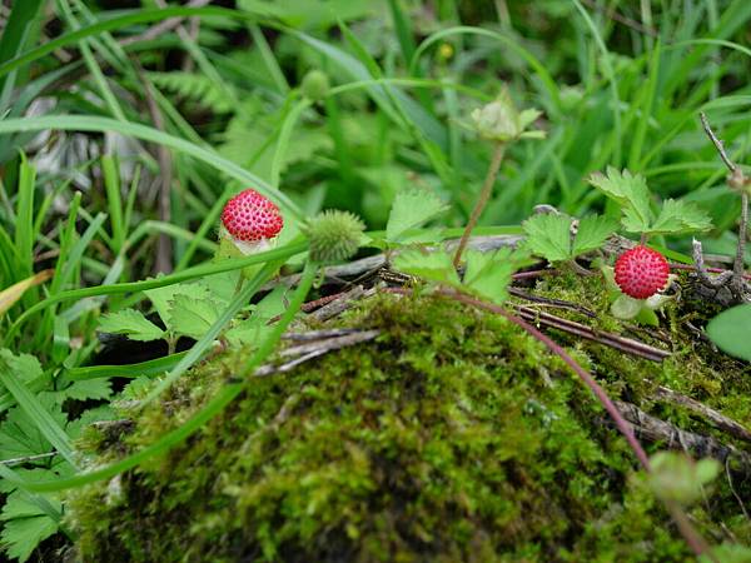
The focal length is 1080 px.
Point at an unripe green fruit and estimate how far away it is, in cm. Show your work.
Position in the image: (334, 235)
Endpoints: (311, 253), (358, 218)
Span in pixels = √((358 - 311)² + (253 - 218)²) = 59 px
Physical span ≈ 1.1 cm
Depth = focal length · physical span / span in pixels = 1080 · 1.1 / 59 = 20.1 cm
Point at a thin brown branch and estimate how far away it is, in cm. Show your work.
Position in the image: (592, 334)
Endpoints: (515, 308), (669, 357)
Span in pixels = √((669 - 515)² + (357 - 308)²) = 162 px
Physical span ≈ 3.1 cm
Depth = focal length · physical span / span in pixels = 1080 · 3.1 / 162 = 20.7 cm
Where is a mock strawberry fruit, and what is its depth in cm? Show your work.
Position in the image: (252, 218)
Endpoints: (222, 212), (283, 224)
Span in pixels = √((283 - 222)² + (224 - 212)²) = 62 px
Physical span ≈ 1.3 cm
Depth = focal length · physical span / span in pixels = 1080 · 1.3 / 62 = 22.6 cm
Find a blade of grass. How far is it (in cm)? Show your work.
Position in the image: (195, 418)
Endpoints: (33, 491), (316, 273)
Span in pixels = √((316 - 33)² + (491 - 273)²) = 357 px
Physical span ≈ 5.9 cm
Depth = focal length · physical span / span in pixels = 1080 · 5.9 / 357 = 17.8 cm
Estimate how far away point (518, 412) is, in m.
0.191
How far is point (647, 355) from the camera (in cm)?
20.7
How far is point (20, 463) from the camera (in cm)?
23.4
